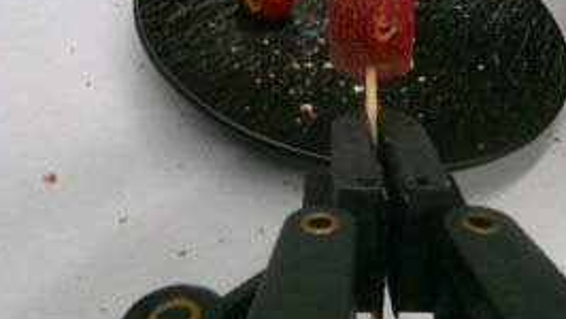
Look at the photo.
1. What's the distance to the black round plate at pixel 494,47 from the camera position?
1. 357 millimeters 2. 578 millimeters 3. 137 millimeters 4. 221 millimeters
4. 221 millimeters
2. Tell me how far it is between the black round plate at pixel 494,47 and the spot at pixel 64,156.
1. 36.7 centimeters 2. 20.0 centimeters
2. 20.0 centimeters
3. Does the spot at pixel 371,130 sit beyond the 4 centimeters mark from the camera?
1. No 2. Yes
2. Yes
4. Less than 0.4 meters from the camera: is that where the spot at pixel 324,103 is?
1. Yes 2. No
1. Yes
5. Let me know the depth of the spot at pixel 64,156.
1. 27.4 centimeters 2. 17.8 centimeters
2. 17.8 centimeters
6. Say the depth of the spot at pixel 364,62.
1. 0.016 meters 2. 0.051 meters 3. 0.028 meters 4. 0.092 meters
4. 0.092 meters
